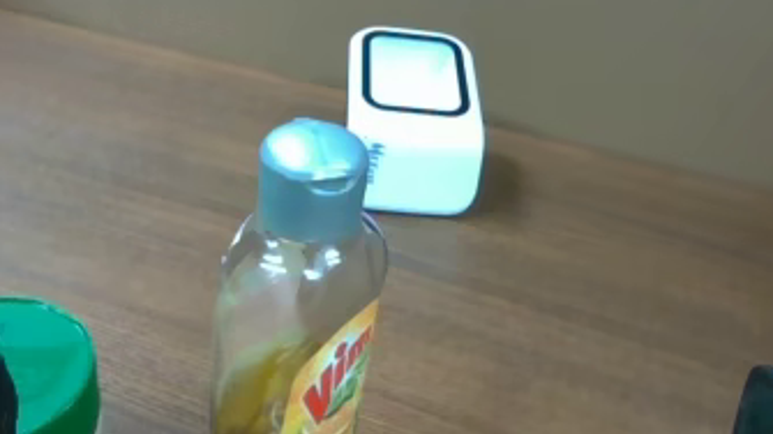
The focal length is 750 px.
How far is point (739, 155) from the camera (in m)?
0.587
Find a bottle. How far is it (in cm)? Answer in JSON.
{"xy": [303, 268], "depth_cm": 21.0}
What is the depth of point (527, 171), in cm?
57.0
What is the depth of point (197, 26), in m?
0.687
